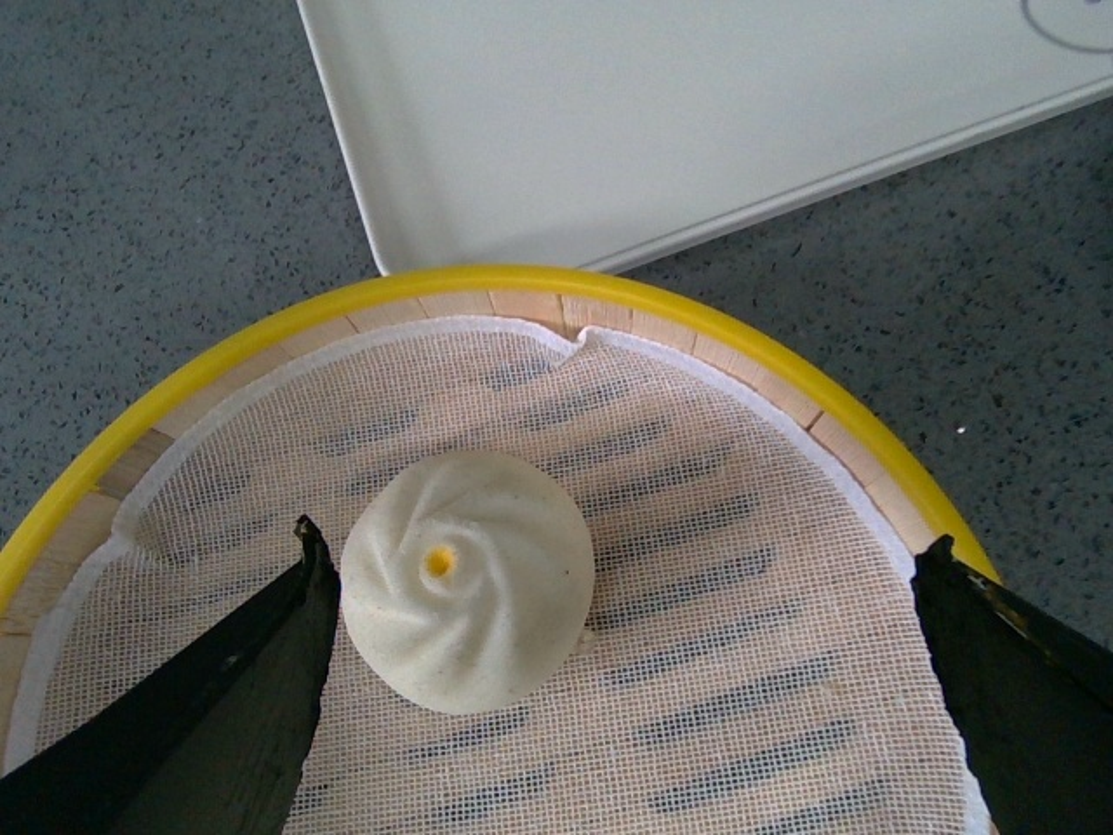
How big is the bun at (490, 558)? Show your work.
Physical size ~ 5.6 cm
Edges: (377, 673), (560, 489)
Size in the image = sqrt((560 - 377)**2 + (673 - 489)**2) = 260 px
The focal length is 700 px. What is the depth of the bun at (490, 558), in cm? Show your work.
Depth = focal length * physical size / size in the image = 700 * 5.6 / 260 = 15.1 cm
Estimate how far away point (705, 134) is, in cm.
24.7
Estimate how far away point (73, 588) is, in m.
0.164
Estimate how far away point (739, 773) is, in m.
0.156
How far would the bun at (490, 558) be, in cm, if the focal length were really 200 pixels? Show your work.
Depth = focal length * physical size / size in the image = 200 * 5.6 / 260 = 4.3 cm
